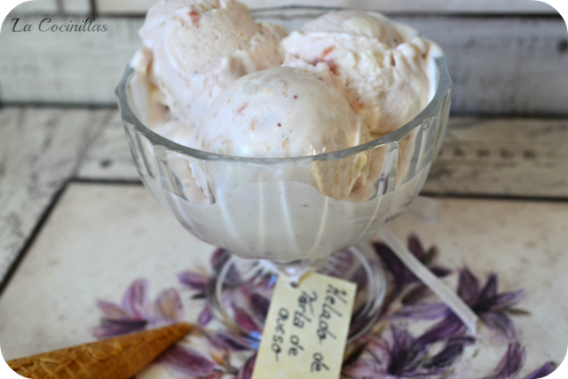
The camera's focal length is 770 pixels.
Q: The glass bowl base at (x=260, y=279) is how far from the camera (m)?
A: 0.316 m
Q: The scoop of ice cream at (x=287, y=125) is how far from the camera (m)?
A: 0.234 m
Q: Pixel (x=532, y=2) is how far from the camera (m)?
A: 0.355 m
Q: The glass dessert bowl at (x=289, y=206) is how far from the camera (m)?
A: 0.236 m
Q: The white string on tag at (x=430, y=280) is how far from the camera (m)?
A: 0.293 m
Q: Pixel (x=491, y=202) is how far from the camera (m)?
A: 0.340 m
